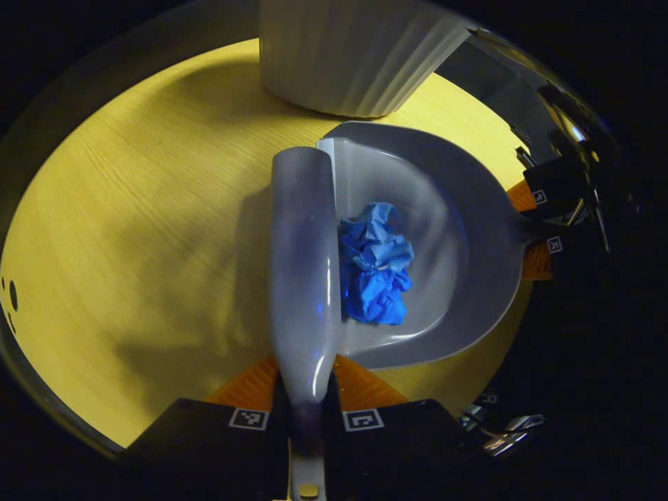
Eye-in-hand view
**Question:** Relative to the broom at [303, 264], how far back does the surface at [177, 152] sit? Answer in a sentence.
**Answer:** Taking the broom at [303, 264] as the reference, the surface at [177, 152] is farther away by 4.9 cm.

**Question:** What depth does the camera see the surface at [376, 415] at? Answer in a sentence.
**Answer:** Relative to the camera, the surface at [376, 415] sits at a depth of 6.2 cm.

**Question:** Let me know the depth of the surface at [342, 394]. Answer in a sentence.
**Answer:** Looking through the camera, the surface at [342, 394] is about 8.3 cm away.

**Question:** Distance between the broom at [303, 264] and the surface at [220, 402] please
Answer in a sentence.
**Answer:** The direct distance between the broom at [303, 264] and the surface at [220, 402] works out to 8.5 cm.

